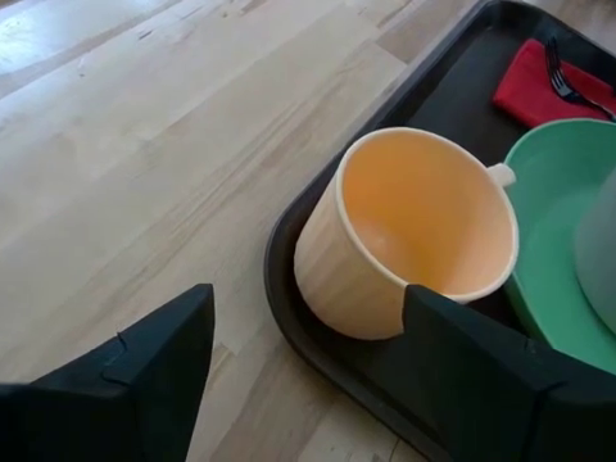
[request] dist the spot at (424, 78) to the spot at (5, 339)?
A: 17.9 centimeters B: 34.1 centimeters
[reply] B
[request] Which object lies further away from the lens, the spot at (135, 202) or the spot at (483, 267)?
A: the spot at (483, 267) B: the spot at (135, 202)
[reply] B
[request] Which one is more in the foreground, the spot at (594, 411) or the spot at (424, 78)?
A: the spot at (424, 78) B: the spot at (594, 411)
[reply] B
